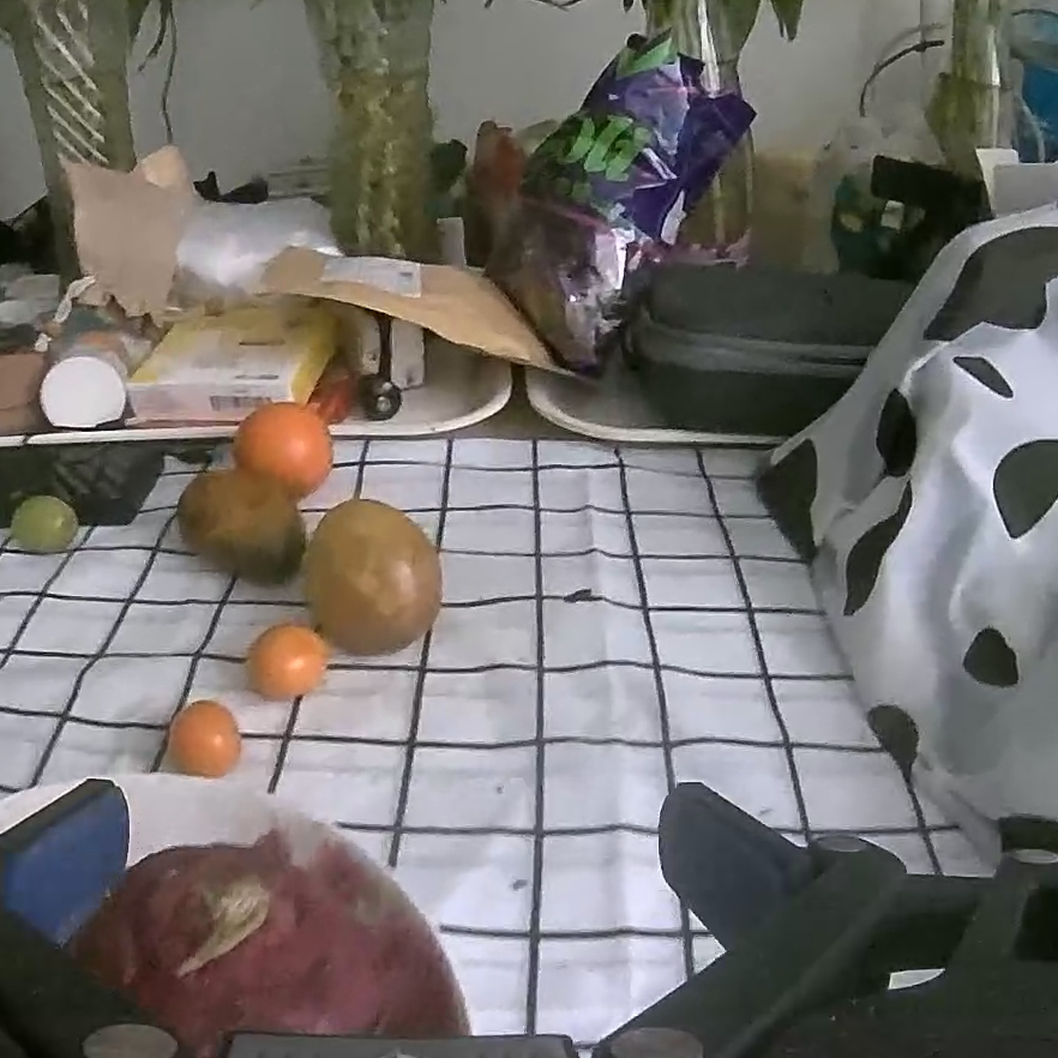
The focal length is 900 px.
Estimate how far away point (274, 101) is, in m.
1.012
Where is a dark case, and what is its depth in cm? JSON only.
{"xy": [731, 348], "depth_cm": 42.7}
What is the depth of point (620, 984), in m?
0.232
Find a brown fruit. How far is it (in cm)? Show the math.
Location: (371, 576)
Edge pixels: (372, 500), (372, 654)
Apparent size = 654 - 500 = 154 px
Actual size: about 6.1 cm
Distance from the camera = focal length * actual size / apparent size = 900 * 6.1 / 154 = 35.6 cm
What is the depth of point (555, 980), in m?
0.237
